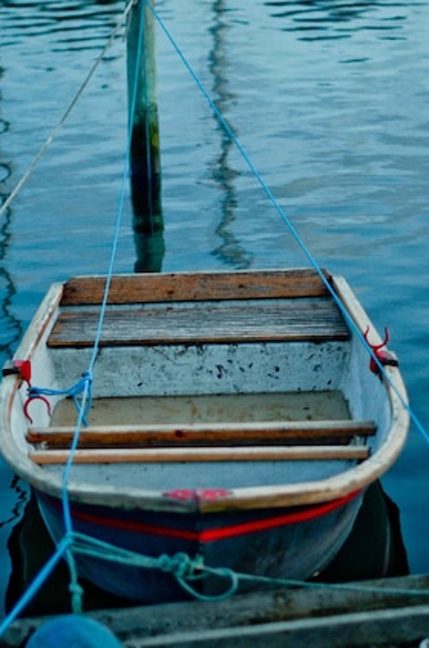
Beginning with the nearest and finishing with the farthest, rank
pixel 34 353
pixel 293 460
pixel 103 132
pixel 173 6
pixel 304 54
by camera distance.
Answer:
pixel 293 460, pixel 34 353, pixel 103 132, pixel 304 54, pixel 173 6

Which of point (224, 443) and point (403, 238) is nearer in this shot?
point (224, 443)

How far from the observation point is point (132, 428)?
23.3ft

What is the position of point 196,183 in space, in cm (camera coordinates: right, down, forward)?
(-24, -190, 1577)

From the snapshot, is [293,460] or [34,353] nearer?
[293,460]

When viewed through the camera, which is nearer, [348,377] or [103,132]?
[348,377]

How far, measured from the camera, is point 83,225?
14.2m

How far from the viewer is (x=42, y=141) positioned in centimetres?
1754

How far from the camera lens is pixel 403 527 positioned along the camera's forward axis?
25.6ft

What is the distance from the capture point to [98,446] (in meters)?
7.34

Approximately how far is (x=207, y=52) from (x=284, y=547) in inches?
714

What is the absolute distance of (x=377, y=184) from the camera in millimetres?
15320

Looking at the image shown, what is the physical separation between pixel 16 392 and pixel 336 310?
9.51 ft

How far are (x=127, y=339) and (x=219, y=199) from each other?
6.59m

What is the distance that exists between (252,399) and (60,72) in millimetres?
14205

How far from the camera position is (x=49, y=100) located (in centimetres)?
1979

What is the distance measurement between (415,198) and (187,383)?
6886 mm

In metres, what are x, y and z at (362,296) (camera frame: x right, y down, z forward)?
(1.49, -0.28, 11.76)

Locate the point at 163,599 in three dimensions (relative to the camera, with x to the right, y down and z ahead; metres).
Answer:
(-0.27, 1.43, 6.01)

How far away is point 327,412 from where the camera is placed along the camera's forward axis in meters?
8.37

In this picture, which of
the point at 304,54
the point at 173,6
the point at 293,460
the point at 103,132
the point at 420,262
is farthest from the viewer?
the point at 173,6

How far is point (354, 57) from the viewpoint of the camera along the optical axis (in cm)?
2247

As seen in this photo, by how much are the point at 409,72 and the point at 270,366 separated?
13.7 metres
